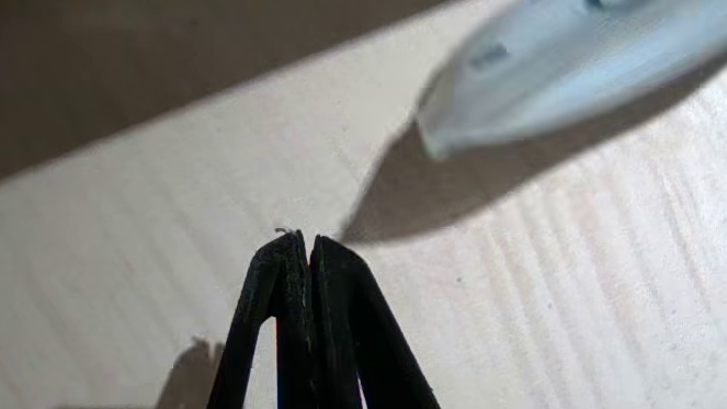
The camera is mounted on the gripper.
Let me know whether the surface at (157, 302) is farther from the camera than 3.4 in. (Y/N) Y
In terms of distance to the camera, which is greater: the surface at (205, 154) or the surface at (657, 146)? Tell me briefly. Probably the surface at (657, 146).
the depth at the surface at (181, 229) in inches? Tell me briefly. 8.7 in from the camera.
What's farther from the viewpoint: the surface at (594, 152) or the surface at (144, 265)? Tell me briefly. The more distant is the surface at (594, 152).
